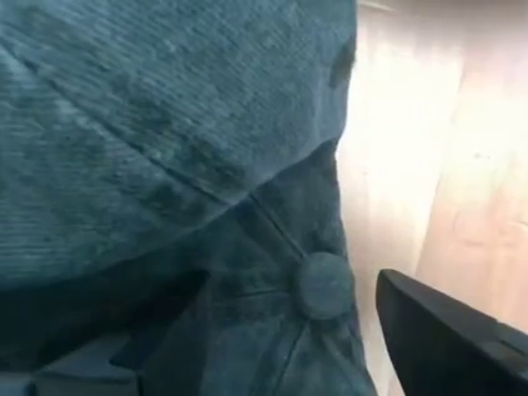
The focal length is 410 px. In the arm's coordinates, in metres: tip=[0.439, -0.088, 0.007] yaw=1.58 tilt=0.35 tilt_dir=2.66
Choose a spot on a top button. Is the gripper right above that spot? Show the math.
Top button: pixel (326, 281)
Spot straight below the gripper: (288, 291)
Offset right in the picture ~ 0.010 m
Offset up in the picture ~ 0.003 m
Picture right, in the arm's axes = (cos(yaw), sin(yaw)) = (cos(1.58), sin(1.58)) = (-0.009, 1.000)
Picture up, in the arm's axes = (-sin(yaw), cos(yaw)) = (-1.000, -0.009)
Move = offset right * picture right + offset up * picture up = 0.010 * (-0.009, 1.000) + 0.003 * (-1.000, -0.009) = (-0.003, 0.010) m
Target = tip + move = (0.439, -0.088) + (-0.003, 0.010) = (0.436, -0.078) m
Length of the move = sqrt((-0.003)**2 + 0.010**2) = 0.010 m
Lined up (within 0.02 m)? 0.010 < 0.02, so yes
